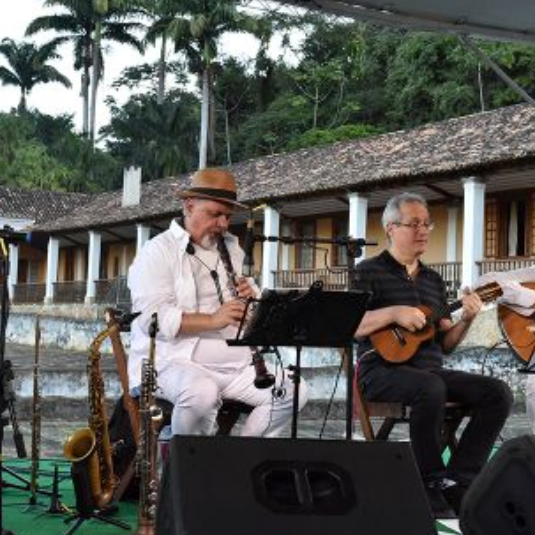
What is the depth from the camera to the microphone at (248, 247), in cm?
429.7
